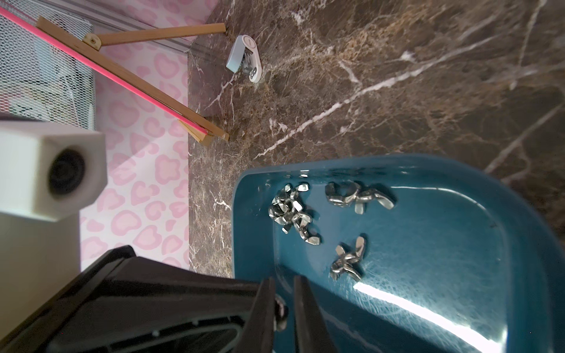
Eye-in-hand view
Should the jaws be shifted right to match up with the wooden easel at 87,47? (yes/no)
no
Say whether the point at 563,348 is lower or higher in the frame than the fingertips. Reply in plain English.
In the frame, the point at 563,348 appears lower than the fingertips.
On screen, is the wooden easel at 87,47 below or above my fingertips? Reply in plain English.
The wooden easel at 87,47 appears above the fingertips in the picture.
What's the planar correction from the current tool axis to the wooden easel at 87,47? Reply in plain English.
To center the wooden easel at 87,47 on the tool axis, the gripper moves 24.9cm to the left and 11.4cm up.
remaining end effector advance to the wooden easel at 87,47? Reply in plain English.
Projected onto the approach axis, the distance from the fingertips to the wooden easel at 87,47 comes to 23.0cm.
